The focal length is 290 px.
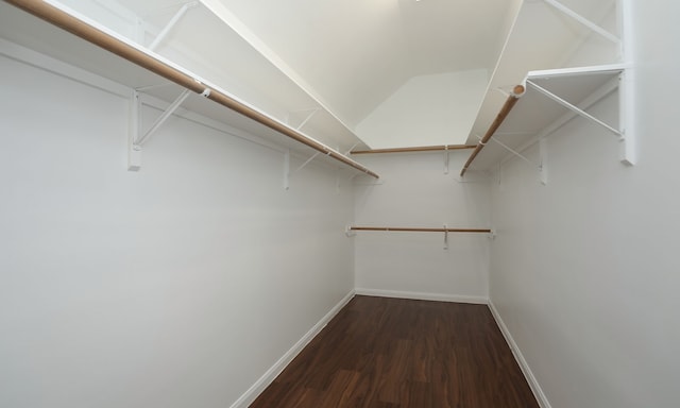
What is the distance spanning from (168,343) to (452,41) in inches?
136

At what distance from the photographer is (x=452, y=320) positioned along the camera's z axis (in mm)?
3170

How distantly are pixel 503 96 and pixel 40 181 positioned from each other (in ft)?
8.11

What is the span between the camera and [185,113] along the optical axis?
53.1 inches

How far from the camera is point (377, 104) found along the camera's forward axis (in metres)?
3.94

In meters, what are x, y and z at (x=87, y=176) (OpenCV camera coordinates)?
(-0.86, -0.09, 0.97)

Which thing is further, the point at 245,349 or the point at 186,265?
the point at 245,349

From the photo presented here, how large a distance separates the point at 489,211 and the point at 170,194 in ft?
11.7

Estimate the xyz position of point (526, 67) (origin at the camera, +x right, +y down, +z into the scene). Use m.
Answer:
(1.10, -0.81, 1.69)

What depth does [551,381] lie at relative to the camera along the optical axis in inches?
64.6

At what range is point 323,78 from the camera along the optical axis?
2.50 meters

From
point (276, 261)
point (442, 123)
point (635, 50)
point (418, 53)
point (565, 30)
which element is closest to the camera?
point (635, 50)

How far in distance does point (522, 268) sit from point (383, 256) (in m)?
2.05

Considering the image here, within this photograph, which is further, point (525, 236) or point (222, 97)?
point (525, 236)

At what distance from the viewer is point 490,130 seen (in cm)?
162

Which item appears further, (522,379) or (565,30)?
(522,379)

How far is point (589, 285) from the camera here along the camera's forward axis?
4.12 feet

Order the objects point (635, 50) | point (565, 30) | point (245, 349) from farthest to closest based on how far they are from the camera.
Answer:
1. point (245, 349)
2. point (565, 30)
3. point (635, 50)

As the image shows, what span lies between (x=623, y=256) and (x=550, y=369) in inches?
39.8

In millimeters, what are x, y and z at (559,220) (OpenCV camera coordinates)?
(1192, 89, 1554)

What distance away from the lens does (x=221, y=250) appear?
5.20 ft

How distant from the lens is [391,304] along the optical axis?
12.2ft

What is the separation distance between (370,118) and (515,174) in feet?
7.12
